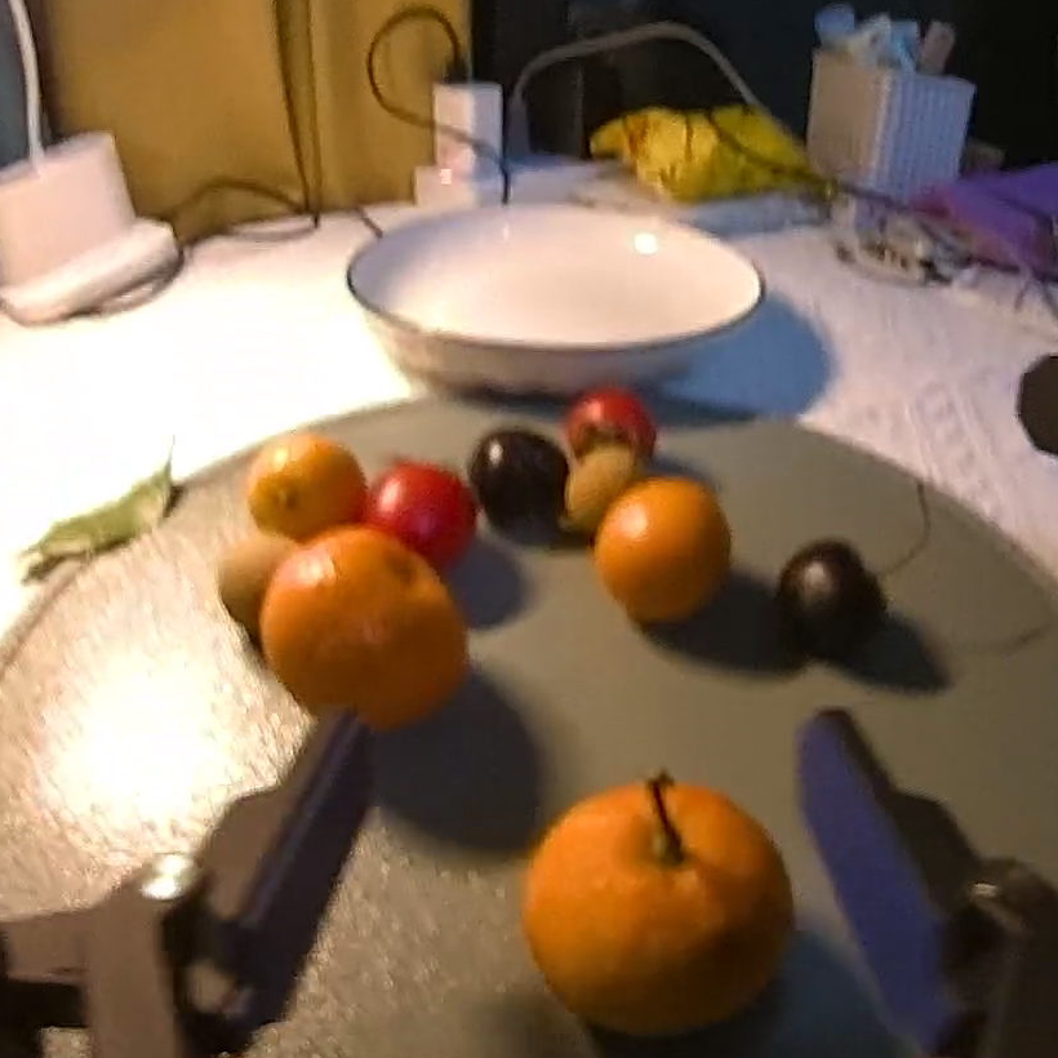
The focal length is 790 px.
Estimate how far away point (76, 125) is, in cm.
36.5
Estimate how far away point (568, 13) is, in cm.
51.2
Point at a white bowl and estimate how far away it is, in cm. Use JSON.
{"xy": [524, 299], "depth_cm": 34.9}
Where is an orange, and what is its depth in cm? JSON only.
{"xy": [360, 626], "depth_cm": 14.5}
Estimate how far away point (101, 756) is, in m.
0.151
